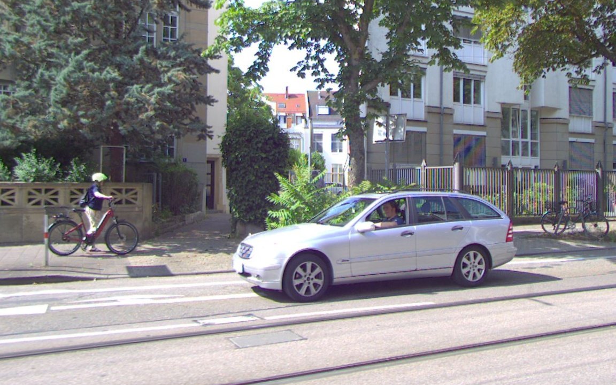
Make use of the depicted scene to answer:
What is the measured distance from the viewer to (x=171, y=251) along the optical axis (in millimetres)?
11573

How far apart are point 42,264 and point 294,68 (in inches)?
310

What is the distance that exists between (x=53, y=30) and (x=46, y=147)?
11.2 feet

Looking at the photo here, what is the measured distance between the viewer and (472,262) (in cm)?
815

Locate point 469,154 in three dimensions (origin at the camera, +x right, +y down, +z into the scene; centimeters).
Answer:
(812, -184, 2666)

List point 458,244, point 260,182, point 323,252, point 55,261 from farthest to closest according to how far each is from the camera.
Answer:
point 260,182 → point 55,261 → point 458,244 → point 323,252

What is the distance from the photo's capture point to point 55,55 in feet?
38.5

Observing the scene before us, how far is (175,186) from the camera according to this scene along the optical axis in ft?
59.2

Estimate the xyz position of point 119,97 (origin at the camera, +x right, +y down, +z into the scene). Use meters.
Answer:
(-4.30, -2.08, 11.79)

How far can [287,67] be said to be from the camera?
14159mm

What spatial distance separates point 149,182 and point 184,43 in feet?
17.3

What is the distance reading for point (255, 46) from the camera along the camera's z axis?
13.1m

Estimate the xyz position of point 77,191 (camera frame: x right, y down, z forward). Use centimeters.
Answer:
(-571, -3, 1287)

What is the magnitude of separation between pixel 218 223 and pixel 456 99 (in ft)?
48.1

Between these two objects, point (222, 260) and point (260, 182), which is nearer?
point (222, 260)

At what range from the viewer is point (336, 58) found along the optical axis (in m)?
12.4

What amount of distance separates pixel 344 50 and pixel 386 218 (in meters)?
6.26

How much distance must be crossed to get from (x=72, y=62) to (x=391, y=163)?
1375cm

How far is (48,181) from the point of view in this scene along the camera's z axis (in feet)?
41.0

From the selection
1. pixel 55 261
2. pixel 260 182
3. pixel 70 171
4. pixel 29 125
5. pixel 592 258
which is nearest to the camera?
pixel 55 261

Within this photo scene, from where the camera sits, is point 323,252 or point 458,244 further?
point 458,244

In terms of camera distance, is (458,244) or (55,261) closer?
(458,244)

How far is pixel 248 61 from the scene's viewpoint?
12.8 m
